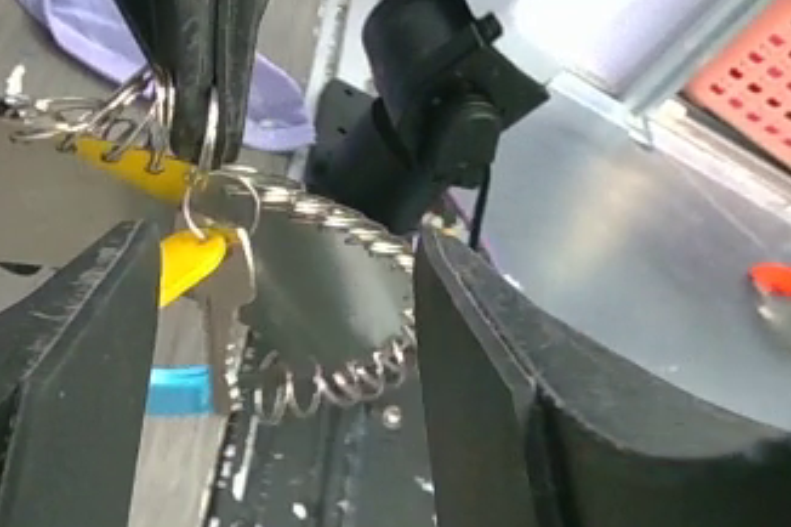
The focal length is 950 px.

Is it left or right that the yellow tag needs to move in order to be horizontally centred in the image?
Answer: Right
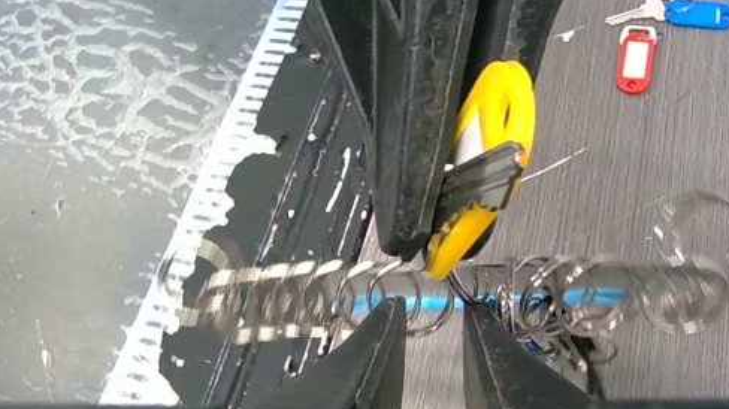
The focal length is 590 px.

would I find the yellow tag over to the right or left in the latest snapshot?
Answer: Right
